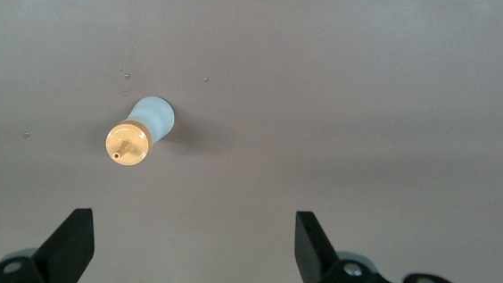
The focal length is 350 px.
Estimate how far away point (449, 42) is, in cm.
55.0
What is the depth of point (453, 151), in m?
0.57
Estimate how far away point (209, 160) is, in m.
0.59
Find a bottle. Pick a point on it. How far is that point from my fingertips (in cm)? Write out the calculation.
Where the fingertips would meet: at (197, 218), depth ≈ 16.4 cm
Bottle: at (149, 122), depth ≈ 46.4 cm
Forward = object depth - fingertip depth = 46.4 - 16.4 = 30.0 cm
Right of the fingertips ≈ -8.4 cm
Down from the fingertips ≈ -1.9 cm
Distance = √(forward² + right² + down²) = √(30.0² + (-8.4)² + (-1.9)²) = 31.2 cm
